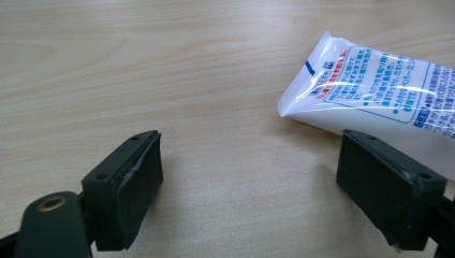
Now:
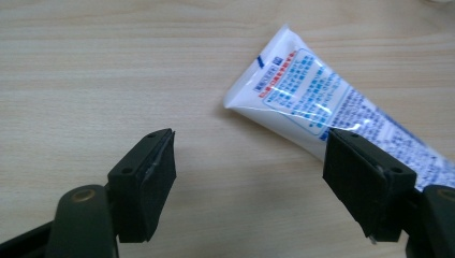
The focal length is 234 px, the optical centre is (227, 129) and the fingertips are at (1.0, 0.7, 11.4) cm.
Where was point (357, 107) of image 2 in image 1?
[453, 80]
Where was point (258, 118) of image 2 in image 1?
[321, 120]
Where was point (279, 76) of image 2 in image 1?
[335, 77]
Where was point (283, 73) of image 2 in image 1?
[339, 73]
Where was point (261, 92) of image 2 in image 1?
[319, 95]
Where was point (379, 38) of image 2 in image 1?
[437, 34]
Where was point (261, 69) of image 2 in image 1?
[312, 75]
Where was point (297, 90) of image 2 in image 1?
[362, 84]
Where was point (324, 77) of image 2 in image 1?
[392, 63]
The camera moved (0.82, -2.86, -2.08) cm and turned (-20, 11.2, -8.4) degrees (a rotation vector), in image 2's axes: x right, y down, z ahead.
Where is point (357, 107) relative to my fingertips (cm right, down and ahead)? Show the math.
Match in image 1: (453, 80)
Lens distortion: small
Corrected for the turn = (453, 80) rotated by (20, -11.2, 8.4) degrees = (406, 31)
Disparity in y = 31 − 107 = -76 px
Pixels from centre = 31 − 129 = -98 px
Depth = (focal length × move down − pixels from centre × move ahead) / disparity = (234 × (-2.86) − (-98) × (-2.08)) / (-76) = (-669.24 − 203.84) / (-76) = -873.08 / (-76) = 11.5 cm
Right of the camera = (x − centre x) × depth / focal length = (357 − 227) × 11.5 / 234 = 6.4 cm
Down from the camera = (y − centre y) × depth / focal length = (107 − 129) × 11.5 / 234 = -1.1 cm
From the fingertips = (right, down, depth) − fingertips = (6.4, -1.1, 11.5) − (1.0, 0.7, 11.4) = (5.4, -1.8, 0.1) cm
Would closing now pinch that exact spot? no
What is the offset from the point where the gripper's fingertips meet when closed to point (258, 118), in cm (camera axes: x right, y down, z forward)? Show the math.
Match in image 1: (321, 120)
Lens distortion: small
Corrected for the turn = (321, 120) rotated by (20, -11.2, 8.4) degrees = (282, 48)
Disparity in y = 48 − 118 = -70 px
Pixels from centre = 48 − 129 = -81 px
Depth = (focal length × move down − pixels from centre × move ahead) / disparity = (234 × (-2.86) − (-81) × (-2.08)) / (-70) = (-669.24 − 168.48) / (-70) = -837.72 / (-70) = 12.0 cm
Right of the camera = (x − centre x) × depth / focal length = (258 − 227) × 12.0 / 234 = 1.6 cm
Down from the camera = (y − centre y) × depth / focal length = (118 − 129) × 12.0 / 234 = -0.6 cm
From the fingertips = (right, down, depth) − fingertips = (1.6, -0.6, 12.0) − (1.0, 0.7, 11.4) = (0.6, -1.3, 0.6) cm
Would closing now pinch that exact spot? maybe
